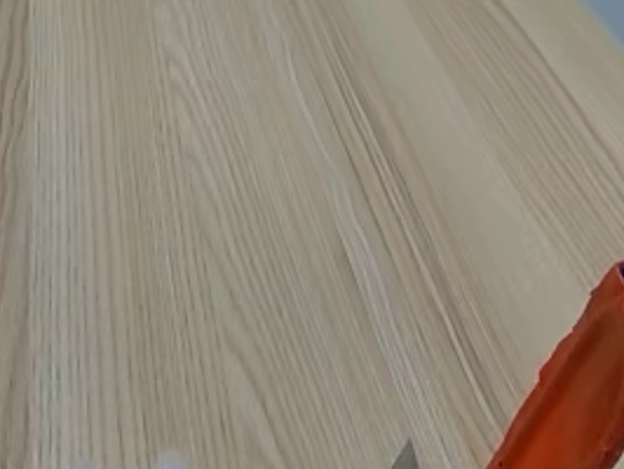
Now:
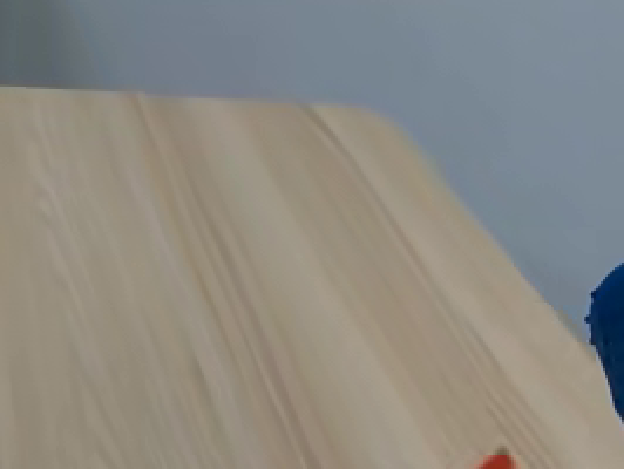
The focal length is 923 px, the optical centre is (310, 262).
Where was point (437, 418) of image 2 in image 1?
out of view
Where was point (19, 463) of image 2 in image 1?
[138, 354]
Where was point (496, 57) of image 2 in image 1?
out of view
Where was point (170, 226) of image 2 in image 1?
[314, 97]
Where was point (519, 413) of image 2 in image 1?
out of view
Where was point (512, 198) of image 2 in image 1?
out of view
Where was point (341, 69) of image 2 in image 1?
out of view
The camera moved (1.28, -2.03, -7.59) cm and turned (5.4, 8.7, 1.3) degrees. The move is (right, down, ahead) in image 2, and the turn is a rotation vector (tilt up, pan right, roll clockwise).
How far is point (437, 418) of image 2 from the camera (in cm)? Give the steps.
Match in image 1: out of view, so can't triangulate
Estimated depth ≈ 51.0 cm
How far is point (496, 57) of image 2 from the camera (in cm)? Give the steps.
Match in image 1: out of view, so can't triangulate
Estimated depth ≈ 95.3 cm
